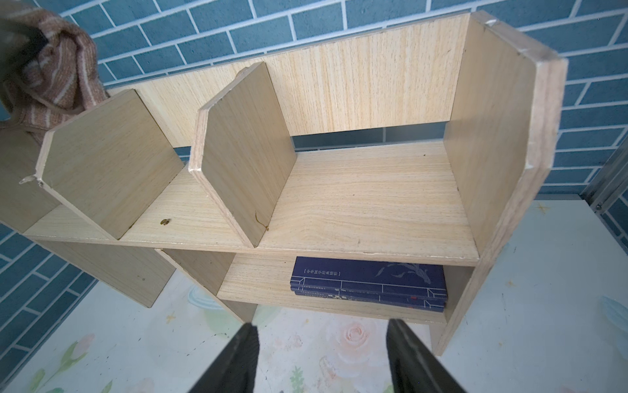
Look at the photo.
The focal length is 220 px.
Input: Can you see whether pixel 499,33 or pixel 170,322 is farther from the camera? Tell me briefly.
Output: Pixel 170,322 is the farther one.
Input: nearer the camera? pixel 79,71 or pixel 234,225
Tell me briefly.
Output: Pixel 234,225 is closest.
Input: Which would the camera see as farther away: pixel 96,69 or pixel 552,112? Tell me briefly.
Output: The farther one is pixel 96,69.
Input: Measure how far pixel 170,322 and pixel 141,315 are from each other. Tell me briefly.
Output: Looks like 8.9 centimetres.
